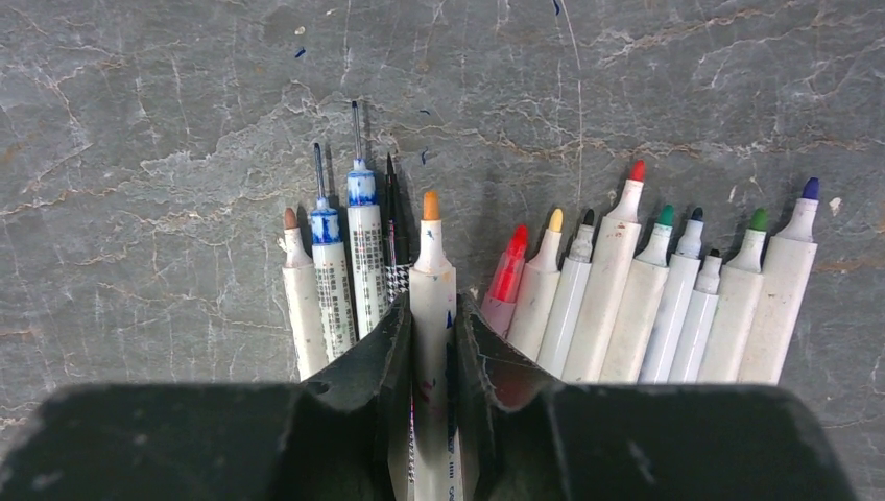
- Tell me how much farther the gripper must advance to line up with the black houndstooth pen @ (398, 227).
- ~25 millimeters
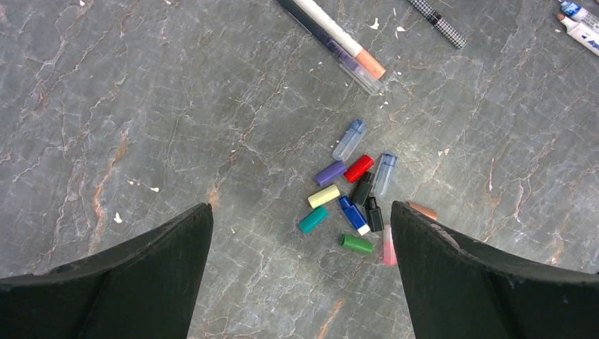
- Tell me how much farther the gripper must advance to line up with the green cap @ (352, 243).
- ~54 millimeters
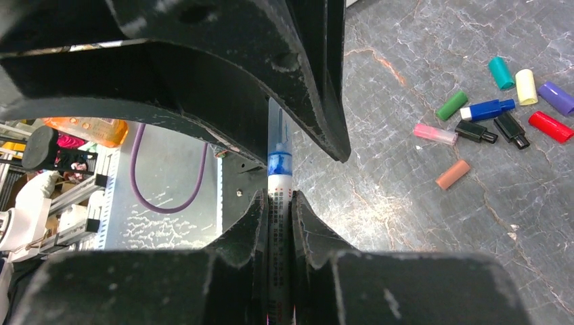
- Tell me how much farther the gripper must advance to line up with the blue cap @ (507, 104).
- ~123 millimeters
